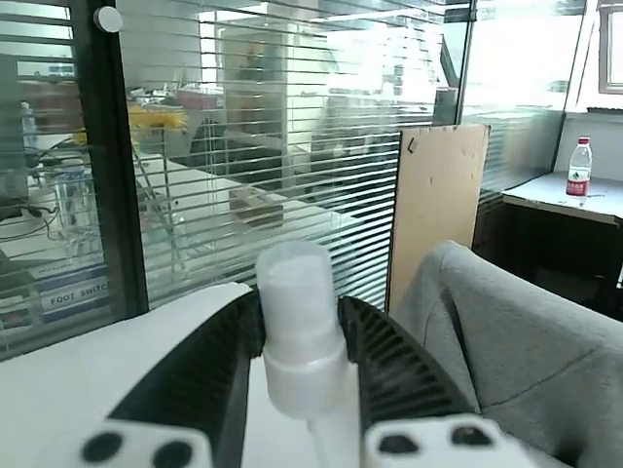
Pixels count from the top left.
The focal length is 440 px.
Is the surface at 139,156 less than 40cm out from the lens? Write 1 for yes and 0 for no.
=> 0
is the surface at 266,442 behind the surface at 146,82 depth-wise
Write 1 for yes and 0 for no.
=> 0
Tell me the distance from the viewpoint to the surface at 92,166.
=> 58.5cm or so.
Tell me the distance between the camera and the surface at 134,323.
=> It's about 65.4cm away.
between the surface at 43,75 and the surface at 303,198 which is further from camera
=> The surface at 303,198, by depth.
